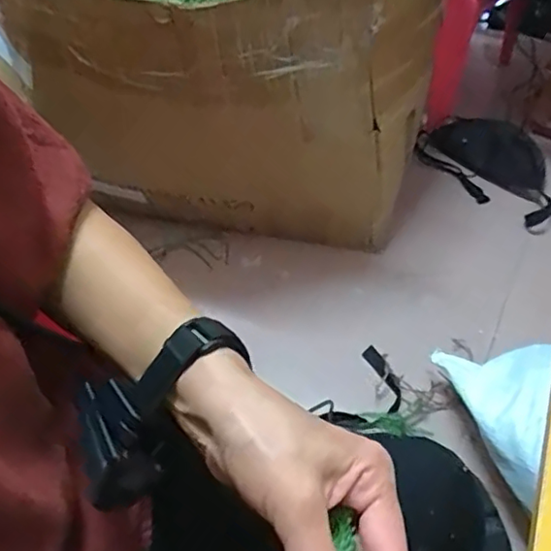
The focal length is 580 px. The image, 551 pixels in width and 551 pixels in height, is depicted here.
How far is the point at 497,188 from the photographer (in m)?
1.241

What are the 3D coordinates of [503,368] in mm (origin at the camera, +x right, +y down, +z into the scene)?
(330, 134, 815)

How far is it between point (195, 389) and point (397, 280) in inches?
33.42

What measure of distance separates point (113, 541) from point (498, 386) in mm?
580

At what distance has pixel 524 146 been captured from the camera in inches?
50.81

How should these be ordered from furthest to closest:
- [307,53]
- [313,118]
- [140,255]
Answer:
1. [313,118]
2. [307,53]
3. [140,255]

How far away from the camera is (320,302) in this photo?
1091 mm

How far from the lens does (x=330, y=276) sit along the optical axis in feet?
3.644

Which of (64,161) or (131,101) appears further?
(131,101)

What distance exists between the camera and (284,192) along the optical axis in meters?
1.000

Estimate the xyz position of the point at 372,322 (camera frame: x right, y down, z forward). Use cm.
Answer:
(17.7, 8.4, 103.2)

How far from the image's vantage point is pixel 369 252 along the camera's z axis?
3.746 feet

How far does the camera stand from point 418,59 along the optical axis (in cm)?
88.9

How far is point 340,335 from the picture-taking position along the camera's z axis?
104.8cm

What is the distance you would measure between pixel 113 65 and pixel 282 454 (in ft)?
2.403

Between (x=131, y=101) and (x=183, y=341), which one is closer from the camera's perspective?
(x=183, y=341)

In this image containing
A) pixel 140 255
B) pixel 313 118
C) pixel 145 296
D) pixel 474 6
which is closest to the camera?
pixel 145 296

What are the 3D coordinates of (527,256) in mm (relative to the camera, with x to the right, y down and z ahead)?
(505, -38, 1118)

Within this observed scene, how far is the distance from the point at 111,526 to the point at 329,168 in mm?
721

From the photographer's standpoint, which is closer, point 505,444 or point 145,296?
point 145,296

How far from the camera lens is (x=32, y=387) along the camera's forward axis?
0.323m

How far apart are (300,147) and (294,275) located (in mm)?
274

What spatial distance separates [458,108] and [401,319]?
70.6 cm
